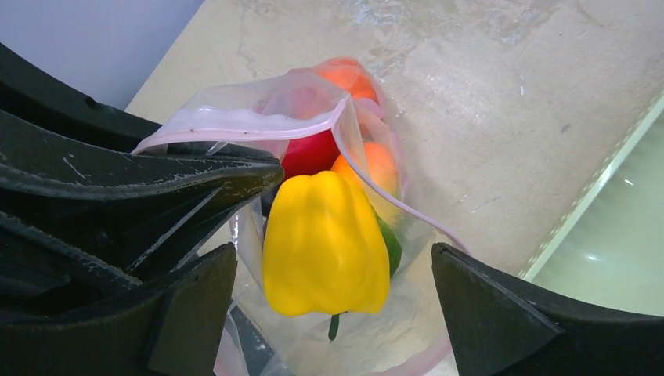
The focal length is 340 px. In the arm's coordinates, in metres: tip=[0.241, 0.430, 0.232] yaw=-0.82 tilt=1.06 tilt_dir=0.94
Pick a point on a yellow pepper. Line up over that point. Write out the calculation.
Yellow pepper: at (326, 258)
Going straight down, the gripper lands at: (358, 255)
Gap right in the image ~ -0.014 m
Gap up in the image ~ -0.002 m
Image right, in the arm's axes = (cos(yaw), sin(yaw)) = (cos(-0.82), sin(-0.82)) = (0.682, -0.731)
Image up, in the arm's axes = (-sin(yaw), cos(yaw)) = (0.731, 0.682)
Move = gap right * image right + gap up * image up = -0.014 * (0.682, -0.731) + (-0.002) * (0.731, 0.682) = (-0.011, 0.009) m
Goal = tip + move = (0.241, 0.430) + (-0.011, 0.009) = (0.230, 0.439) m
Distance to move = sqrt((-0.011)**2 + 0.009**2) = 0.014 m
Lined up before moving (within 0.02 m)? 0.014 < 0.02, so yes
